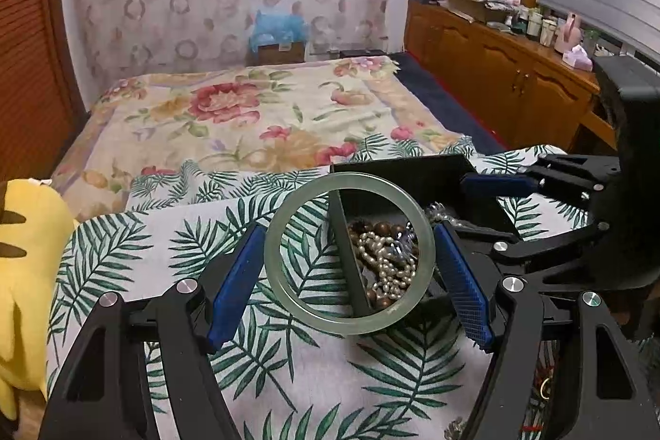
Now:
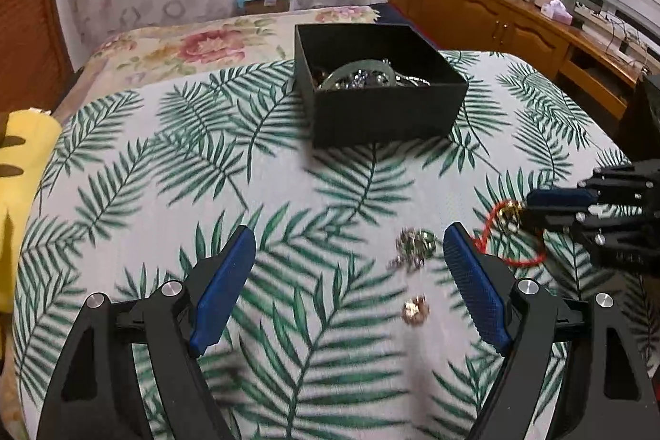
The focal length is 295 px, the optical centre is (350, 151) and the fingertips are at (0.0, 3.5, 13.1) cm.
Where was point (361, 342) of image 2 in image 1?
out of view
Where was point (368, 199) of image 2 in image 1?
[419, 393]
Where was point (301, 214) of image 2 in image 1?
[352, 415]
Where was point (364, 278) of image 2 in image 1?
out of view
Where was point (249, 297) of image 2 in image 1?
out of view
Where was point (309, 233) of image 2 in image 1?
[362, 433]
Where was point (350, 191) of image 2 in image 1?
[401, 386]
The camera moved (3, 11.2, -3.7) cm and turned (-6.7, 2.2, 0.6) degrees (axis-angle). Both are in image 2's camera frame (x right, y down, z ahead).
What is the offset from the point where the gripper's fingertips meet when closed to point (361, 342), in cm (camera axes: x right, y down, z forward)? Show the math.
In image 1: out of view, so can't triangulate
Estimated depth ≈ 13.2 cm
Right of the camera ≈ 0.6 cm
Down from the camera ≈ 10.1 cm
Offset = (right, down, depth) - fingertips = (0.6, 10.1, 13.2) - (0.0, 3.5, 13.1) = (0.6, 6.6, 0.1) cm
Would the fingertips close on that exact spot? no
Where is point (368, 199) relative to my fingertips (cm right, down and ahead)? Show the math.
In image 1: (419, 393)
Lens distortion: too large to triangulate
Estimated depth ≈ 20.2 cm
Right of the camera = (x - centre x) × depth / focal length = (368 - 350) × 20.2 / 295 = 1.2 cm
Down from the camera = (y - centre y) × depth / focal length = (199 - 151) × 20.2 / 295 = 3.3 cm
Offset = (right, down, depth) - fingertips = (1.2, 3.3, 20.2) - (0.0, 3.5, 13.1) = (1.2, -0.2, 7.1) cm
Would the fingertips close on that exact spot? no
